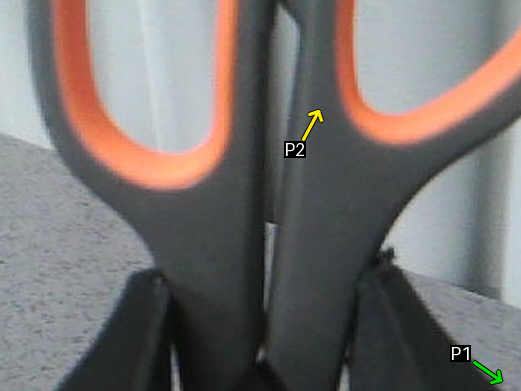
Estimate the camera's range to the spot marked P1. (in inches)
16.3 in or so.

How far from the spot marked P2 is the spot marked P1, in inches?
My estimate is 13.4 in.

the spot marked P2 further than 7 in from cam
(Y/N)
N

